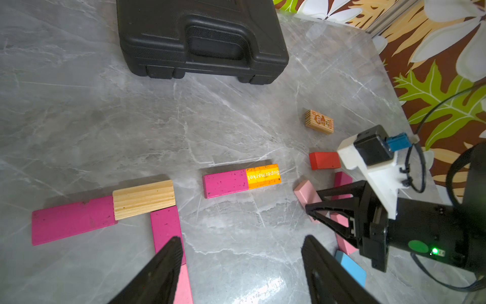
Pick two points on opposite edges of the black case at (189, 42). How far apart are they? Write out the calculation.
Physical size ≈ 22.5 cm
Opposite edges: (120, 42), (284, 42)
Apparent size = 284 - 120 = 164 px
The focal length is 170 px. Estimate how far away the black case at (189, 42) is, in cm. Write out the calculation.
Distance from the camera = focal length · physical size / apparent size = 170 · 22.5 / 164 = 23.3 cm
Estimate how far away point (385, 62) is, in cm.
59.6
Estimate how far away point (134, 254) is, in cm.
18.5
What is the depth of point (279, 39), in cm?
27.2
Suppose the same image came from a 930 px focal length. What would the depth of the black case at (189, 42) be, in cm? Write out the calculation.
Distance from the camera = focal length · physical size / apparent size = 930 · 22.5 / 164 = 127.6 cm
